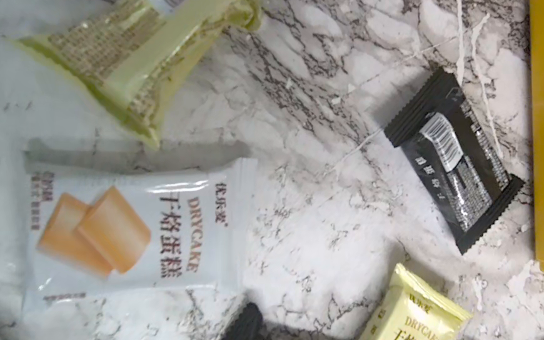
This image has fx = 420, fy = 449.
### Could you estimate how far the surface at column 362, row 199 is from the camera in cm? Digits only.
20

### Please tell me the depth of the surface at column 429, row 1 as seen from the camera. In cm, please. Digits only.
21

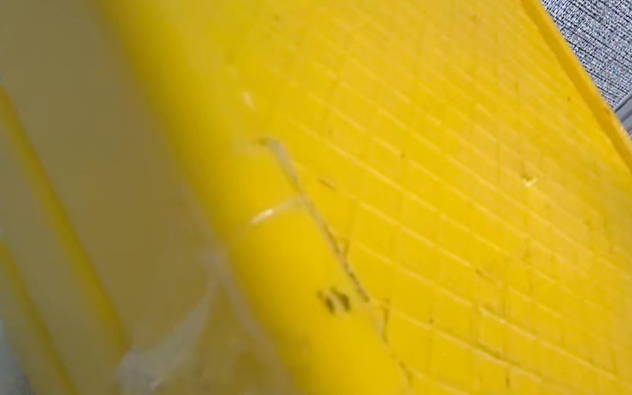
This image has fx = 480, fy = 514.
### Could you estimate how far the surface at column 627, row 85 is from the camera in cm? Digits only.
65

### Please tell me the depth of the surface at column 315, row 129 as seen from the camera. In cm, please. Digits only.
10

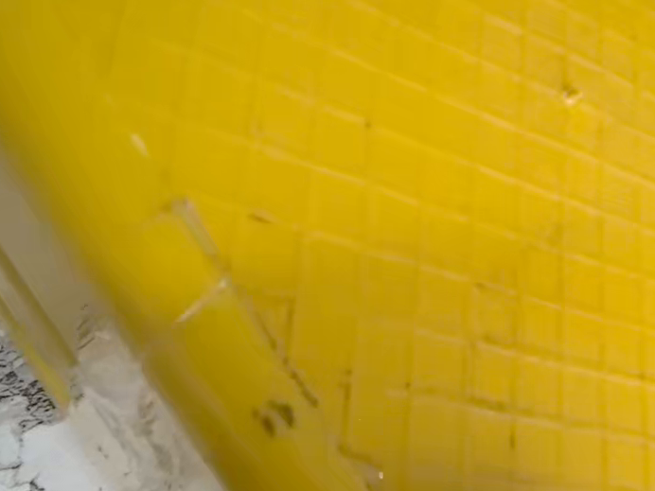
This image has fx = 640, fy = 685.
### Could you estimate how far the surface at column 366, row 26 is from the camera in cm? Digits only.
11

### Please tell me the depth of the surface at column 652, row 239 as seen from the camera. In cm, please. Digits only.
13

